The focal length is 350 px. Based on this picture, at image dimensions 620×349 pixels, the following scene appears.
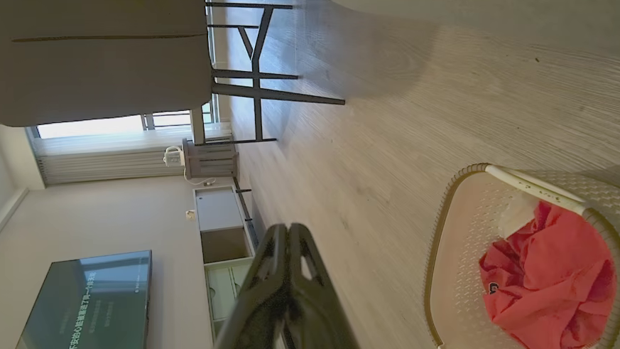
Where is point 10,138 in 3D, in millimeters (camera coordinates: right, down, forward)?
(-2763, -336, 2996)

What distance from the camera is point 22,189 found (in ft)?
10.478

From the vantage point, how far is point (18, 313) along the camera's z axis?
205.7 centimetres

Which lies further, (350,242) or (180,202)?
(180,202)

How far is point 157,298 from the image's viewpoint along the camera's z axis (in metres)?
2.215

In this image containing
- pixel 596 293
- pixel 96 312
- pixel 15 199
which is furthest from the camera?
pixel 15 199

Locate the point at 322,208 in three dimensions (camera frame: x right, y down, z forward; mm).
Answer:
(48, 137, 1427)

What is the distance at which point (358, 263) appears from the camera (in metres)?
1.141

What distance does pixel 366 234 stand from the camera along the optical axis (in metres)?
1.071

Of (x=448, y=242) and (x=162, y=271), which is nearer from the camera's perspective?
(x=448, y=242)

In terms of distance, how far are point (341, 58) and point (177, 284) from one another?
191.2cm

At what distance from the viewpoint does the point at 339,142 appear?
3.927ft

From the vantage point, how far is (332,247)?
4.439ft

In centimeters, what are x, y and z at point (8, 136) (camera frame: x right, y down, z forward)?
(-277.9, -34.8, 298.9)

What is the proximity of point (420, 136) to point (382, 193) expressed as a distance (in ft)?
0.742

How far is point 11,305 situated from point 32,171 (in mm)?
1581

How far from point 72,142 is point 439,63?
3.594m

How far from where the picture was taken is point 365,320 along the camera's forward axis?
113.1cm

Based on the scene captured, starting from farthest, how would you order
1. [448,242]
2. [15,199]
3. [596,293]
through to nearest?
[15,199] → [448,242] → [596,293]

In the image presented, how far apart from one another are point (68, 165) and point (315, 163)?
2.935m

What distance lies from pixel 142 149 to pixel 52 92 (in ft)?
8.792

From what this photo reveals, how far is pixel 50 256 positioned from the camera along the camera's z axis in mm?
2481

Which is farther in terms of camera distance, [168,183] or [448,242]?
[168,183]
